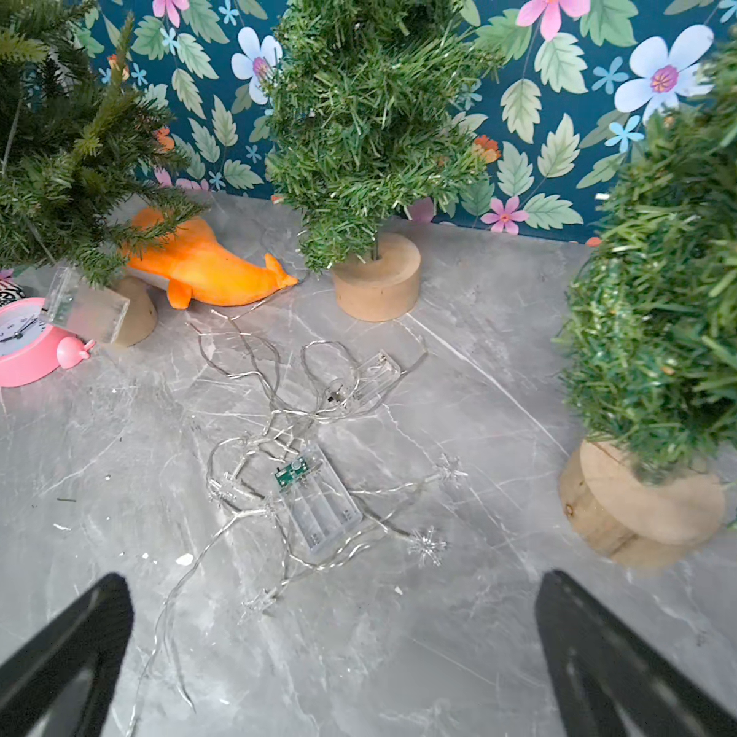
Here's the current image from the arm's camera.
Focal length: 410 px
Estimate how far from the lens the tree at [731, 323] is.
a) 9.7 inches
b) 5.6 inches
-> b) 5.6 inches
Check: the tree at [731, 323] lies to the left of the end effector?
a) Yes
b) No
-> b) No
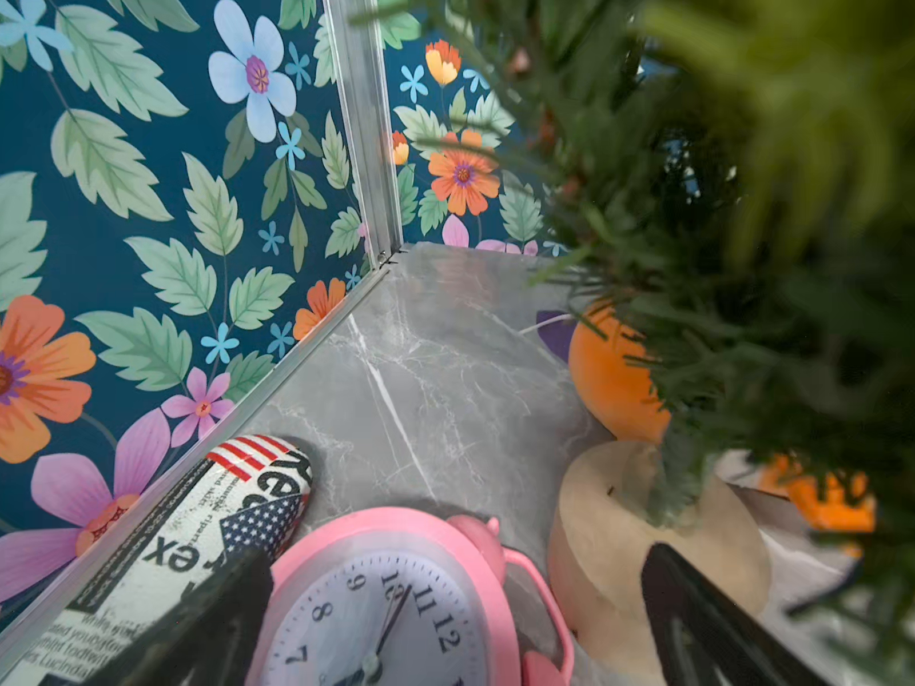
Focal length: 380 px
Estimate how far from the lens the pink alarm clock is.
a) 4.0 inches
b) 5.8 inches
-> b) 5.8 inches
Check: the pink alarm clock lies to the left of the end effector?
a) Yes
b) No
-> a) Yes
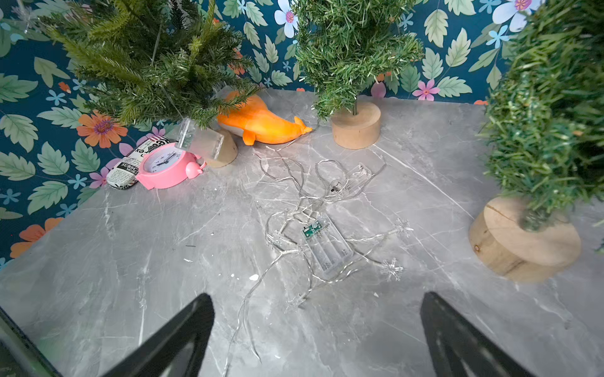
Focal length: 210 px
Estimate how far from the lens the orange toy dolphin is.
a) 181.8 inches
b) 39.6 inches
c) 18.5 inches
d) 84.8 inches
-> c) 18.5 inches
Check: the orange toy dolphin lies to the left of the end effector?
a) No
b) Yes
-> b) Yes
